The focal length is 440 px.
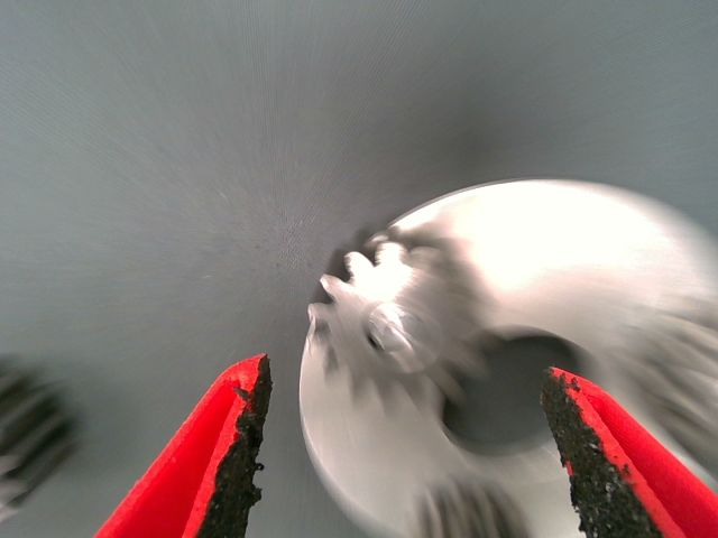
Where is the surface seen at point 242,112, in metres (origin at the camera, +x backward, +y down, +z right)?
(-0.132, -0.049, -0.037)

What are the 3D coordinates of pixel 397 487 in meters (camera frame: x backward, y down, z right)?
(-0.159, 0.078, 0.011)

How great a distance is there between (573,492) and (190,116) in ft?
0.456

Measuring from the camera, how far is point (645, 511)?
0.063m

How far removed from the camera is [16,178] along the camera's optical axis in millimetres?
140

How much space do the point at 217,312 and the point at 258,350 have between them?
19 mm

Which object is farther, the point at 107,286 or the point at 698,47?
the point at 107,286

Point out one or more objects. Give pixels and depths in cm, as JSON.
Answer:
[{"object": "plate", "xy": [560, 258], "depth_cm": 13.4}, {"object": "smaller gear", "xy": [375, 319], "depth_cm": 14.1}]

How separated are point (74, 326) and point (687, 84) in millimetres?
212

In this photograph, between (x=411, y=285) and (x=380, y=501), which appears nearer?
(x=411, y=285)

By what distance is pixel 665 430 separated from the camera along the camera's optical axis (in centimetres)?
12.4

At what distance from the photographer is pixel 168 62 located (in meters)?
0.128

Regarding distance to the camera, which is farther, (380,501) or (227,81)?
(380,501)

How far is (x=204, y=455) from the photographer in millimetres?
68

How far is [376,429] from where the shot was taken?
153mm

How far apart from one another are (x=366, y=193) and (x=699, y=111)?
0.334 ft

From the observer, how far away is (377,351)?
14.3 cm

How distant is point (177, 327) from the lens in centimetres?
15.2
